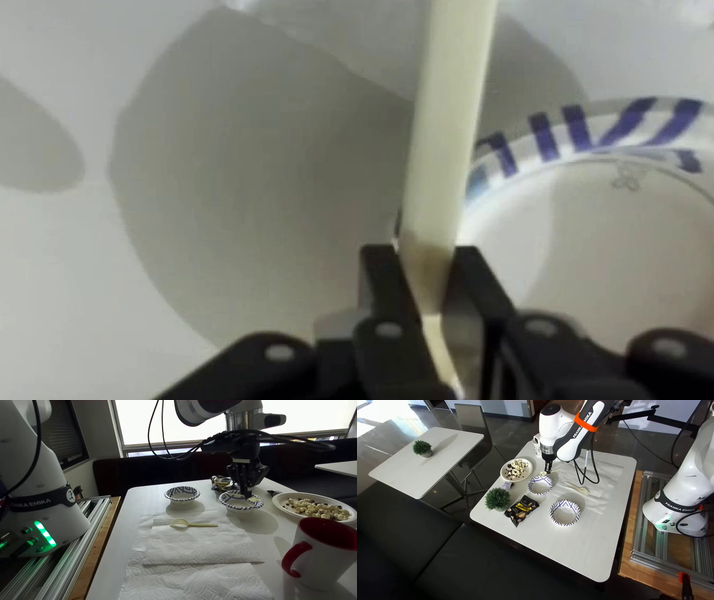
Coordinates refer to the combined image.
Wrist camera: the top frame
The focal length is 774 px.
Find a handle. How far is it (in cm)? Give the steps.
Position in the image: (455, 79)
Edge pixels: (407, 160), (470, 166)
Apparent size = √((470 − 407)² + (166 − 160)²) = 63 px
True size ≈ 1.2 cm
Depth = focal length × true size ÷ apparent size = 774 × 1.2 ÷ 63 = 14.7 cm
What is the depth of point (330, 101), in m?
0.236
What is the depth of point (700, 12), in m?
0.211
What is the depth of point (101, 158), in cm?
25.5
